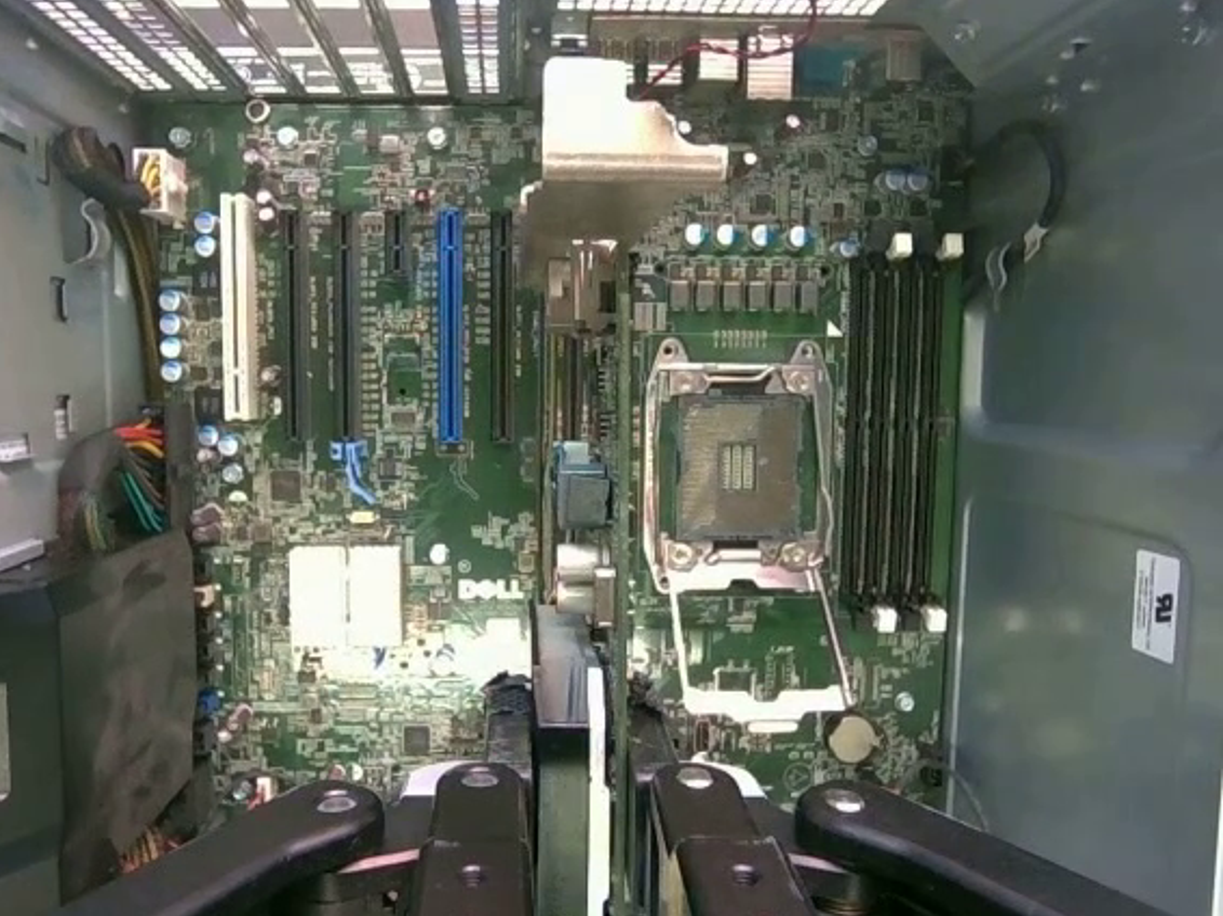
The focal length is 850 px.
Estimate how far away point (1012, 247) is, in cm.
31.2
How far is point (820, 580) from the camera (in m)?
0.34
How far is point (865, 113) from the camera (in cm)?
33.5
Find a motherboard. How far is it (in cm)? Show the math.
Position in the image: (381, 571)
Edges: (198, 452), (952, 430)
Apparent span = √((952 - 198)² + (452 - 430)²) = 754 px
True span ≈ 30.3 cm
Distance = focal length · true span / apparent span = 850 · 30.3 / 754 = 34.2 cm
